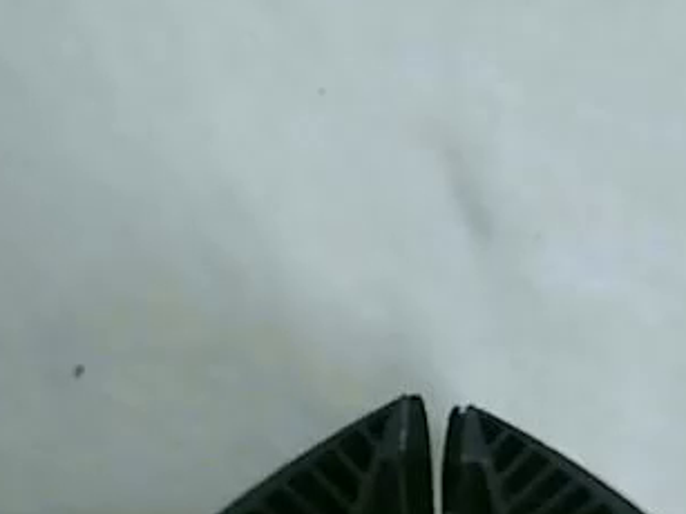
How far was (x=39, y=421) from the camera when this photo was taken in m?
0.133

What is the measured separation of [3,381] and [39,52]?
0.041m

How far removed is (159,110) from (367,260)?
1.19 inches

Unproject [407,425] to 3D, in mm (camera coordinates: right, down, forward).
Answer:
(8, 20, 120)

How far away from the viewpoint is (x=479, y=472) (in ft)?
0.368

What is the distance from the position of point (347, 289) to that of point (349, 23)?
33 mm

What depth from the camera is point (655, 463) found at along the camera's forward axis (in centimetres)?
13.4

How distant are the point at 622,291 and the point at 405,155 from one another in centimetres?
3.3

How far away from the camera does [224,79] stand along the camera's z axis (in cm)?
12.1

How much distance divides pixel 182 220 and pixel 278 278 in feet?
0.045

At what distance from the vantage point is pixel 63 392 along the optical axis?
0.435ft

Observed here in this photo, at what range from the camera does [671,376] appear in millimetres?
129

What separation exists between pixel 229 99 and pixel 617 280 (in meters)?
0.053

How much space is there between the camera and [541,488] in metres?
0.107

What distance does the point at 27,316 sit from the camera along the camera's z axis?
0.131 meters

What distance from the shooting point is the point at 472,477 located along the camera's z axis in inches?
4.43

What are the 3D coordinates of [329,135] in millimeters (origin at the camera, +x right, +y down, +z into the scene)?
(-2, -15, 122)

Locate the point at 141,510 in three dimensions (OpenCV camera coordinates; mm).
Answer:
(-26, 33, 136)
